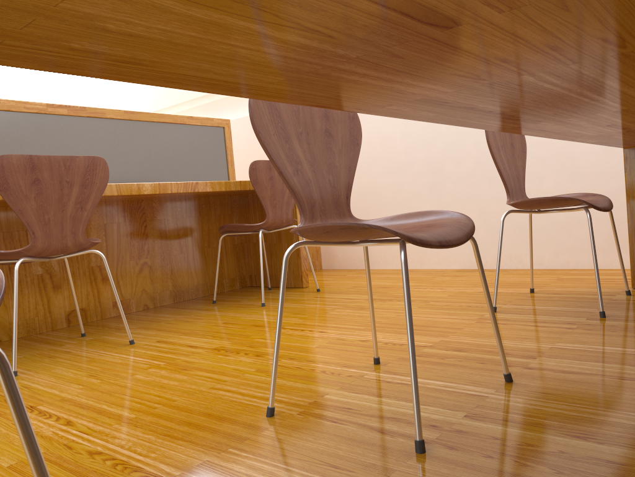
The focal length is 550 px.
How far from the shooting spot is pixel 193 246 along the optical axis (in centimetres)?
305

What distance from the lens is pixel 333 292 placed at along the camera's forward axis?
2803 mm

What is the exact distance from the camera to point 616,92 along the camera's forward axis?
2.66 ft

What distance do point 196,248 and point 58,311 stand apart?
82 centimetres

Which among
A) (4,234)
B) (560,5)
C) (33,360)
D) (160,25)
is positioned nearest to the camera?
(160,25)

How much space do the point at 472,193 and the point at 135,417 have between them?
244 cm

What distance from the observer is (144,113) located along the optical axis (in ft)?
9.48

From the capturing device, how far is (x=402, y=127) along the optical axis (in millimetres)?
3440

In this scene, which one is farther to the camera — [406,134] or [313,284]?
[406,134]

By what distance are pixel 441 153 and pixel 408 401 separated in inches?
92.0

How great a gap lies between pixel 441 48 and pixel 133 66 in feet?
0.88

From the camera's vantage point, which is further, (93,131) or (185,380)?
(93,131)

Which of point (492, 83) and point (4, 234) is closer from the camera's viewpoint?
point (492, 83)

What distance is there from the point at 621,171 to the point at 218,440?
2442 mm

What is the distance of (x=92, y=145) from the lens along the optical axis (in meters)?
2.67

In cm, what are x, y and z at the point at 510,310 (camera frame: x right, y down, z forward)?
(70, 26, 200)

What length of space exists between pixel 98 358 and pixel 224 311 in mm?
772

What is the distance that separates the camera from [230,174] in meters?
3.33

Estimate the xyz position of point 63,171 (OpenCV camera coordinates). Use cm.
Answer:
(-85, -22, 183)

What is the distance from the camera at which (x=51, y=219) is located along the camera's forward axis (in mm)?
1826

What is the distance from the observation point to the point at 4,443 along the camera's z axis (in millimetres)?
1153

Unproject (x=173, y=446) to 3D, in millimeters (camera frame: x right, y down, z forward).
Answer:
(-275, 399, 1054)

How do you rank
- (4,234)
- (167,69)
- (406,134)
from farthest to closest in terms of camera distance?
(406,134) > (4,234) > (167,69)
